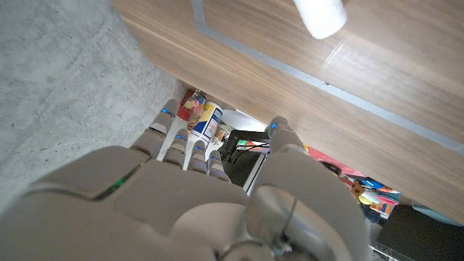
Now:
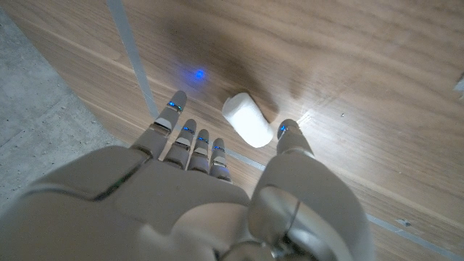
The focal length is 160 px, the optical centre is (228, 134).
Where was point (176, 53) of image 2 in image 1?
out of view
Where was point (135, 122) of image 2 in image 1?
[178, 40]
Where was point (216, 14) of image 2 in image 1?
out of view
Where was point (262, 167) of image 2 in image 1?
[311, 80]
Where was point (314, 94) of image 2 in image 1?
out of view
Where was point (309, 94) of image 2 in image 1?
out of view
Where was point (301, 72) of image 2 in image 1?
out of view
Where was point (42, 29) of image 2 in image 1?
out of view
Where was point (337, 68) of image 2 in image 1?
out of view
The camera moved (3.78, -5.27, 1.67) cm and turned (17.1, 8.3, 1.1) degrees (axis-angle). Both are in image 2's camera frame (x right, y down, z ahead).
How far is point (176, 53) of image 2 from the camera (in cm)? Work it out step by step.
In image 1: out of view, so can't triangulate
Depth by eye ≈ 16.7 cm
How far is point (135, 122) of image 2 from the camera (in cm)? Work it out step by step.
In image 1: (178, 40)
Lens distortion: small, but non-square pixels can throw off triangulation
Depth by eye ≈ 34.9 cm
